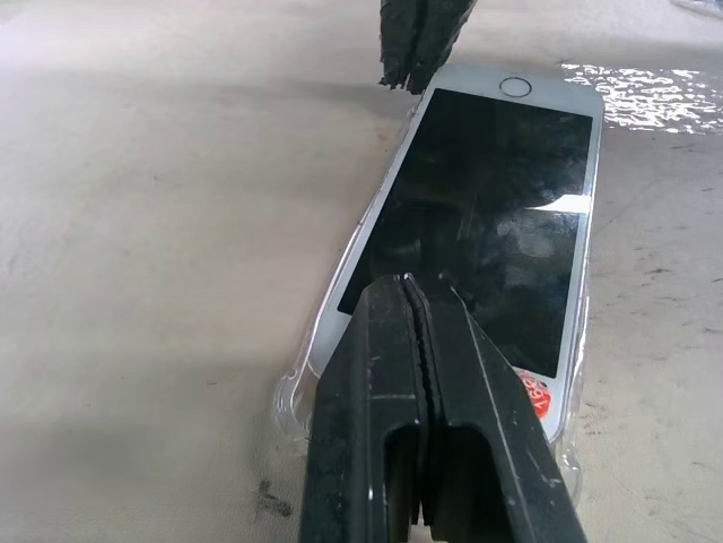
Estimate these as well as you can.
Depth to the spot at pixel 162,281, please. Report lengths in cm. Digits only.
11.0
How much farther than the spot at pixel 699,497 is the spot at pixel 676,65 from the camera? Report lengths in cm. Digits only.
9.3
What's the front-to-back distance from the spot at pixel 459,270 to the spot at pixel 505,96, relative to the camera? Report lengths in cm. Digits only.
3.4
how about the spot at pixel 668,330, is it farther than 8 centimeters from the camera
yes
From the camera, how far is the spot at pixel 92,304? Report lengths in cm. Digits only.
10.6
